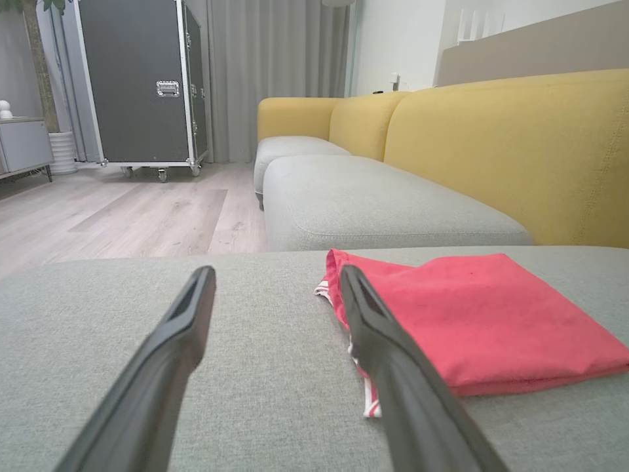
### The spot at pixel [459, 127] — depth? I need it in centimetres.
110.5

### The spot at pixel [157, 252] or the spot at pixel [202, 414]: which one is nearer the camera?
spot at pixel [202, 414]

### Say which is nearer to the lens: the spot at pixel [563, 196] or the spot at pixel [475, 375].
spot at pixel [475, 375]

